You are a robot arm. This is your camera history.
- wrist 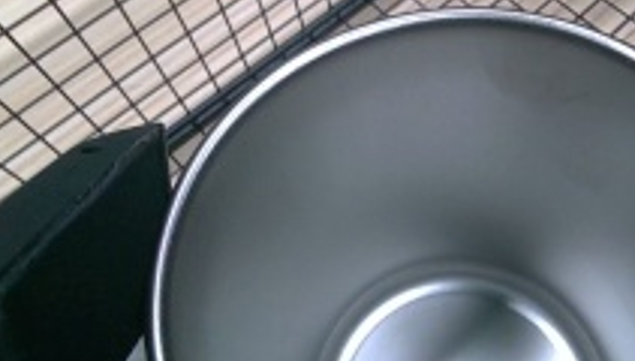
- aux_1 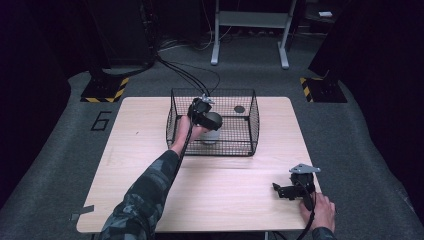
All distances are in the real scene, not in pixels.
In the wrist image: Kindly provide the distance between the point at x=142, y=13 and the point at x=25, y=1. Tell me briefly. ~49 mm
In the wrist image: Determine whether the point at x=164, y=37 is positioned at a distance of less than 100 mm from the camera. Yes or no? No.
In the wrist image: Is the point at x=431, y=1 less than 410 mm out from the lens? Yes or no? Yes.
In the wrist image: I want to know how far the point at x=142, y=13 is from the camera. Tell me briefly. About 257 mm.
